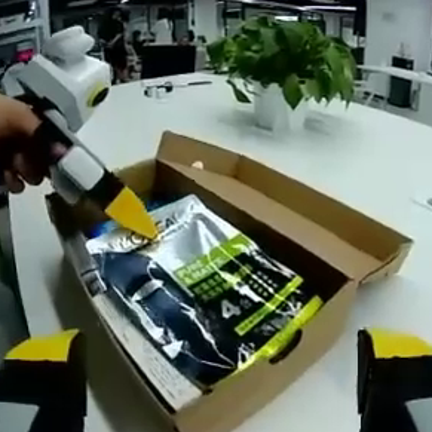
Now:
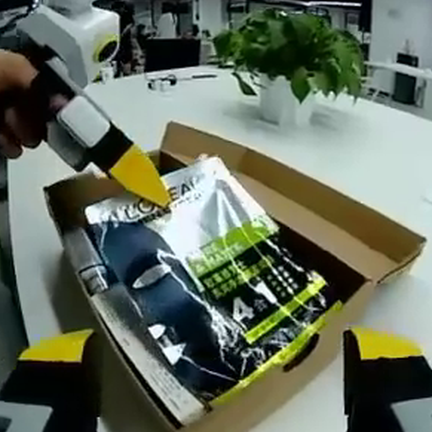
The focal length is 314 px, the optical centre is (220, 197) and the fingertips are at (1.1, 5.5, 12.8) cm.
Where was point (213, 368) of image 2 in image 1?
[210, 360]
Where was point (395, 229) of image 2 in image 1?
[383, 231]
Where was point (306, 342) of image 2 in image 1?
[290, 336]
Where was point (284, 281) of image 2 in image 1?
[264, 283]
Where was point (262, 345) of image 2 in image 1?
[251, 337]
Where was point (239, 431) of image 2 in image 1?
[232, 423]
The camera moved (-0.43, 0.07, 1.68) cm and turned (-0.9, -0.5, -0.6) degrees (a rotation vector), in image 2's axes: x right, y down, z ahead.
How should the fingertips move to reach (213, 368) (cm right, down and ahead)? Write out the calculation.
Match in image 1: (210, 360)
Lens distortion: too large to triangulate
Estimated depth: about 16.2 cm
Right of the camera: about -0.4 cm
Down from the camera: about 9.9 cm
From the fingertips = (right, down, depth) - fingertips = (-0.4, 9.9, 16.2) - (1.1, 5.5, 12.8) = (-1.5, 4.4, 3.4) cm
If I closed now, would that point be between the fingertips? no
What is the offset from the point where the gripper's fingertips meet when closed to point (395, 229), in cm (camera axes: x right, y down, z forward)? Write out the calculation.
Match in image 1: (383, 231)
Lens distortion: too large to triangulate
Estimated depth: about 31.1 cm
Right of the camera: about 19.7 cm
Down from the camera: about 3.6 cm
From the fingertips = (right, down, depth) - fingertips = (19.7, 3.6, 31.1) - (1.1, 5.5, 12.8) = (18.6, -1.9, 18.3) cm
If I closed now, would that point be between the fingertips? no
